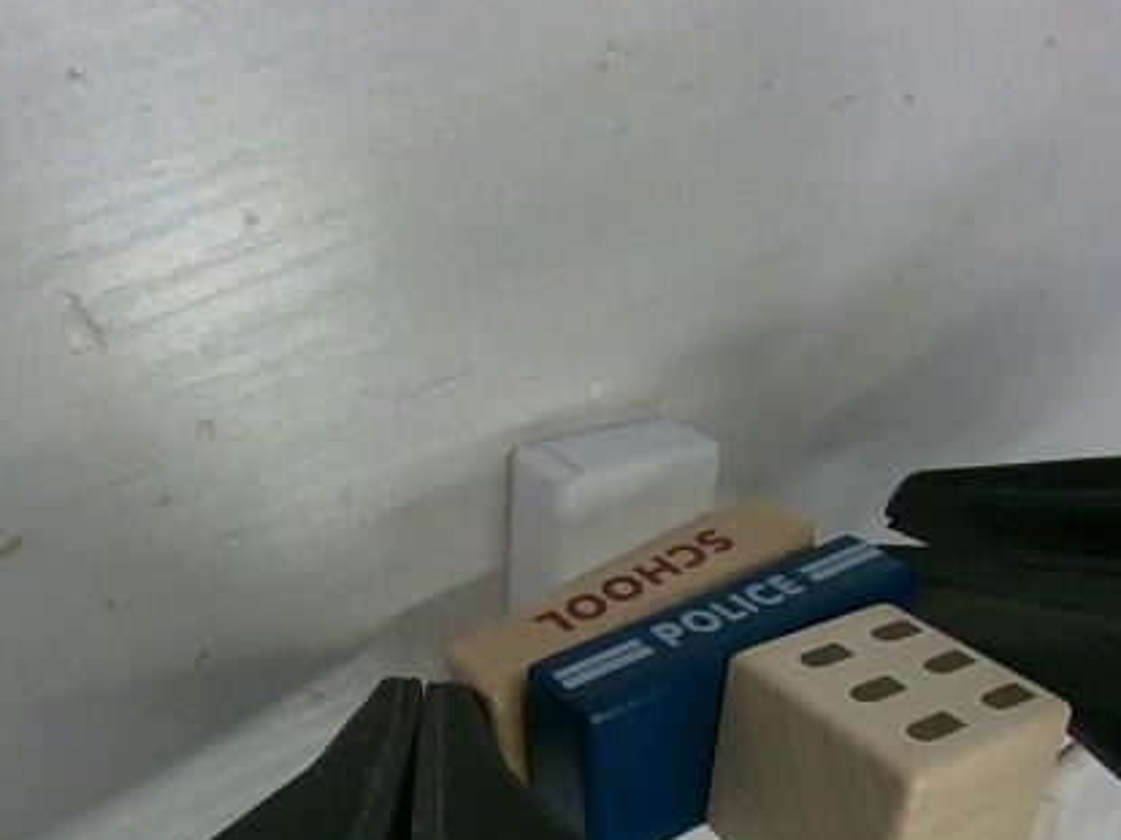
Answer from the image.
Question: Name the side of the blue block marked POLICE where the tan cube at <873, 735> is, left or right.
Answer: right

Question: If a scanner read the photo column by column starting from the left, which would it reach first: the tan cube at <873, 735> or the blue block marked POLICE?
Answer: the blue block marked POLICE

